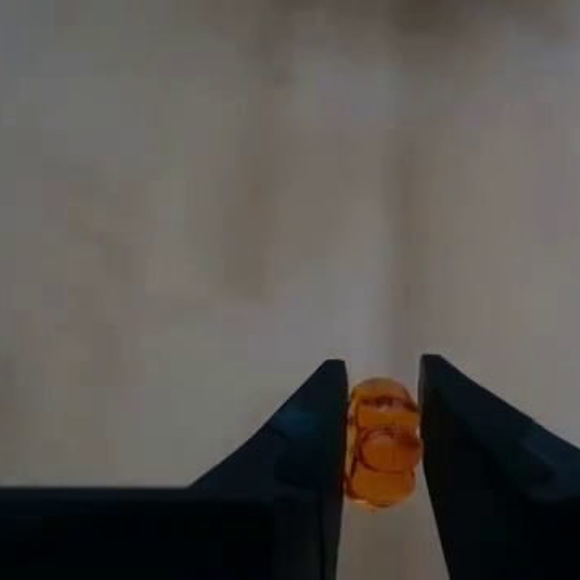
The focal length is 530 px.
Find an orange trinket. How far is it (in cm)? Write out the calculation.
Pixel: (382, 442)
Opposite edges: (381, 508), (386, 379)
Apparent size = sqrt((386 - 381)^2 + (508 - 379)^2) = 129 px
Real size ≈ 2.4 cm
Depth = focal length * real size / apparent size = 530 * 2.4 / 129 = 9.9 cm
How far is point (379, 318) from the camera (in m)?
0.19
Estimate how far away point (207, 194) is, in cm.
20.2
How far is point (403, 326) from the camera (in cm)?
18.5
